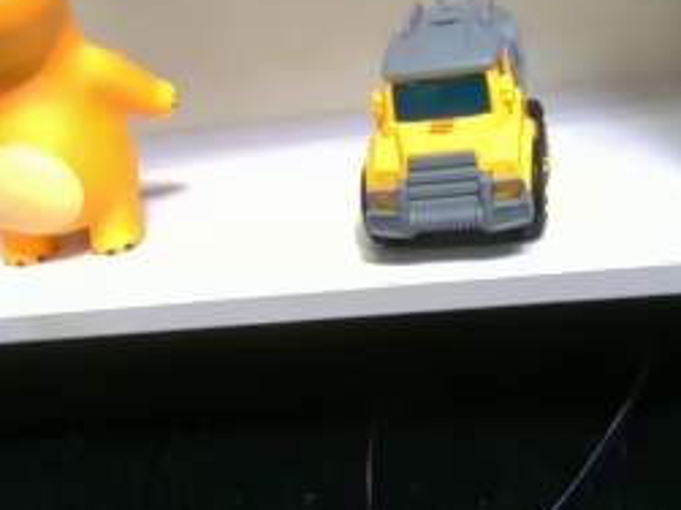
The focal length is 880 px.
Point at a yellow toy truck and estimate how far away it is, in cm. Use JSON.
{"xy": [457, 164], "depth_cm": 28.3}
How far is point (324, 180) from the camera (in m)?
0.393
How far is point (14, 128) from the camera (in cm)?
32.2
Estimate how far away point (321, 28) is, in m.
0.448
